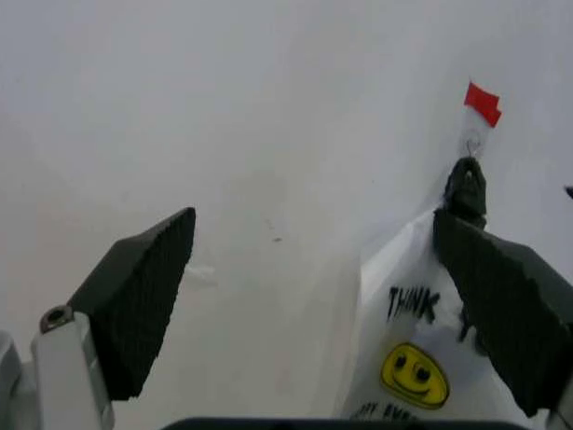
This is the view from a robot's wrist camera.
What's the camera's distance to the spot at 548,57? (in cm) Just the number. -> 45.9
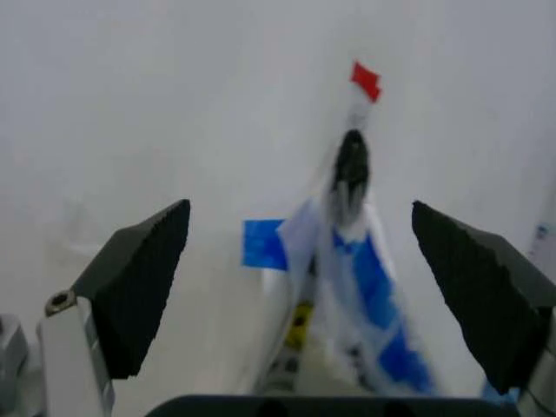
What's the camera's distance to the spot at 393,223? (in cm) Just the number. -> 52.8
